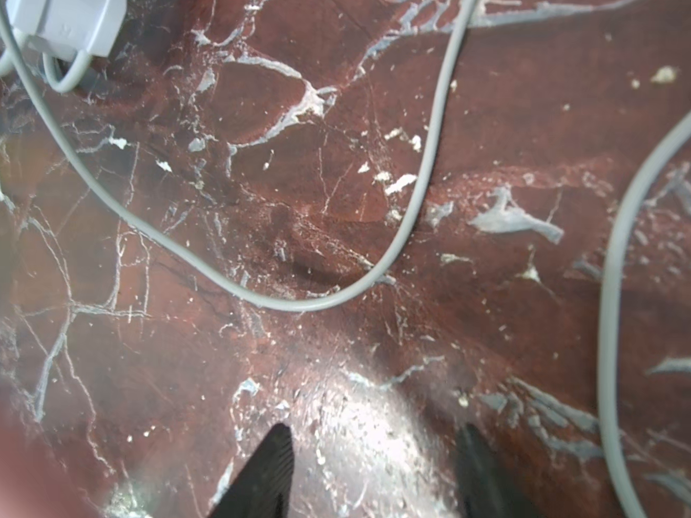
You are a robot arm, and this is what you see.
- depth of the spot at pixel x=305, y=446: 141 mm
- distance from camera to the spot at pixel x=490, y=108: 109 mm
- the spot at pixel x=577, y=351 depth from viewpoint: 94 mm
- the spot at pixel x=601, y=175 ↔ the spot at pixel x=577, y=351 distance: 46 mm
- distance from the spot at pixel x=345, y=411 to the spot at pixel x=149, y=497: 127 mm
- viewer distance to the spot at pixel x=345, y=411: 132 mm
